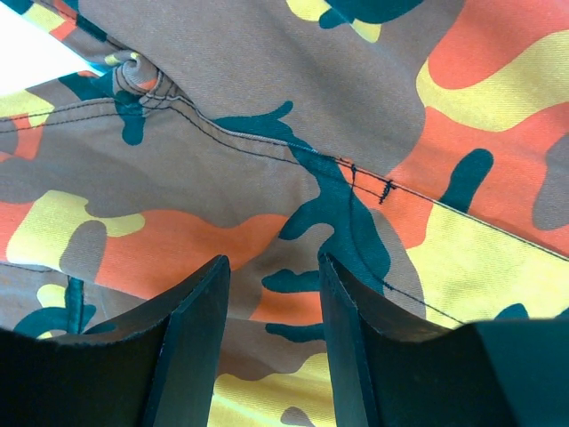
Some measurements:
**Taking depth into account, what's the distance between the surface at 130,227 and the surface at 554,314?**
roughly 19.3 centimetres

**Under 7 centimetres from the camera, the surface at 554,314? Answer yes or no.**
no

**Which of these two is further from the camera: the surface at 195,289, the surface at 308,304?**
the surface at 308,304

**Estimate the distance that separates the surface at 251,262 and the surface at 410,90.**
roughly 10.9 centimetres

**Which one's nearer, the surface at 410,90 or the surface at 251,262?**
the surface at 410,90

**Is the surface at 130,227 out past 8 centimetres from the camera? Answer yes or no.**
yes

**Say whether the surface at 350,153 is located less than 7 centimetres from the camera that shot this. Answer yes or no.**
no

**In the actual world, the surface at 308,304 is how far from the surface at 350,153?**
roughly 8.1 centimetres

